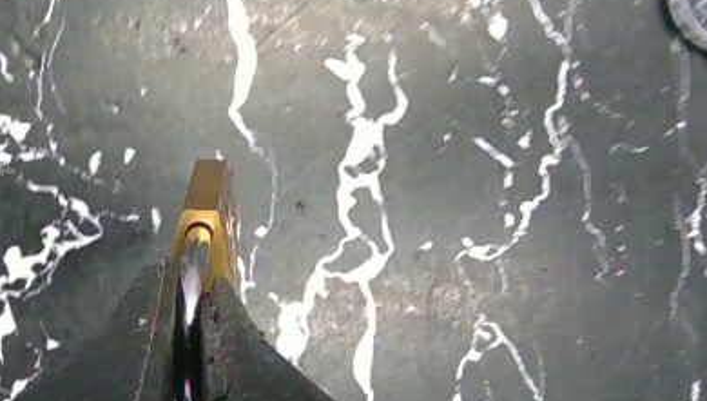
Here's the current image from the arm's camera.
Input: Say whether the surface at 423,42 is located less than 100 mm from the camera that shot this.
Output: no
Input: Is it the surface at 174,82 or the surface at 584,57 that's closer to the camera?
Output: surface at 174,82
Input: depth check: the surface at 238,334 beyond the surface at 559,269?
Output: no
Input: Is it more than 600 mm from the camera to the surface at 593,329?
Output: no
Input: Please report the distance between the lens and the surface at 475,271. I need it in millimeters. Digits only.
Output: 301
Input: Compute the norm of the vector from the surface at 584,57 to the surface at 559,269. I need it in millimeters. Digits only.
Output: 78
